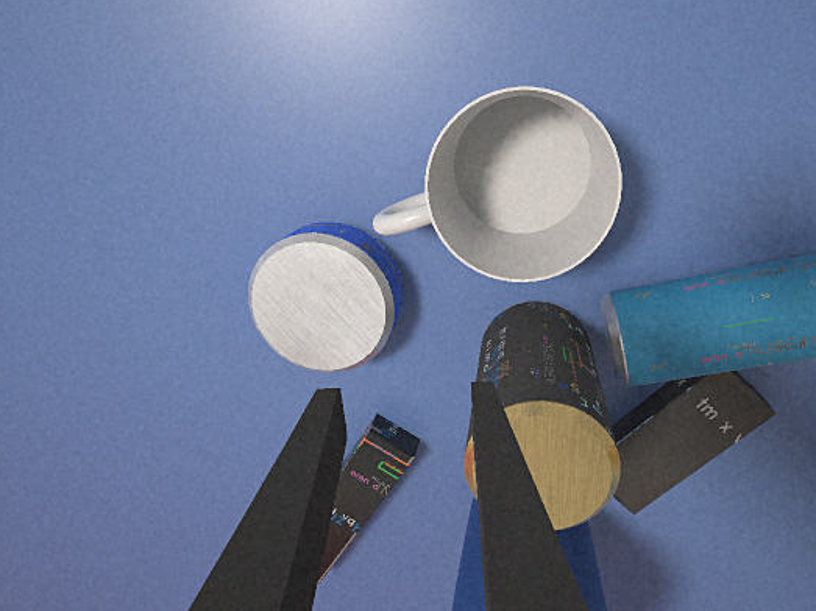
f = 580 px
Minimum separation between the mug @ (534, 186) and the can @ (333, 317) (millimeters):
20
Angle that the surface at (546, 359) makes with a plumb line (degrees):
0
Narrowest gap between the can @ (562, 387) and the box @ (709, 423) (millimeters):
39
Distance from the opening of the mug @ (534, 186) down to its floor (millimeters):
68
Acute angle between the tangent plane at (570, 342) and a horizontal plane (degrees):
90
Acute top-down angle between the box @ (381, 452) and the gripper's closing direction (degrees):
55
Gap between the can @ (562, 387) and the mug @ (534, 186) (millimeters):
36
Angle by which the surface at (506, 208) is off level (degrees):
0
